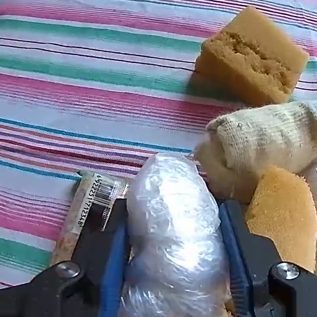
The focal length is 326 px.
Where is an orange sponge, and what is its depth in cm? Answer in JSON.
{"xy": [284, 213], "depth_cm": 12.7}
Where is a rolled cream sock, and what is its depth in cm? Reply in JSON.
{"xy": [271, 134], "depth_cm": 15.1}
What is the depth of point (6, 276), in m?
0.145
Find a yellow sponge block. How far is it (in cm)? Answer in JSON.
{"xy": [252, 58], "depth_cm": 21.4}
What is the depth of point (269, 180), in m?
0.136
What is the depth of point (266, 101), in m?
0.211
